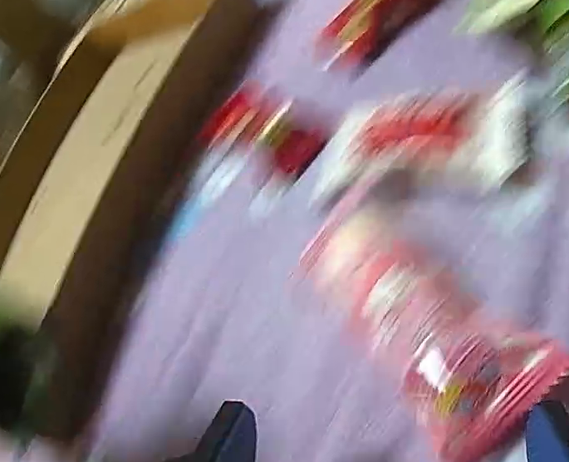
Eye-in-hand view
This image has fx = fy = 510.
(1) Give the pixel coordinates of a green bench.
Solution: I'd need a view that shows the green bench, and this one doesn't.
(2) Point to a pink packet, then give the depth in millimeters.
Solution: (443,350), 119 mm
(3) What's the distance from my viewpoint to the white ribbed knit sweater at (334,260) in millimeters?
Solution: No white ribbed knit sweater in view, so I can't say.
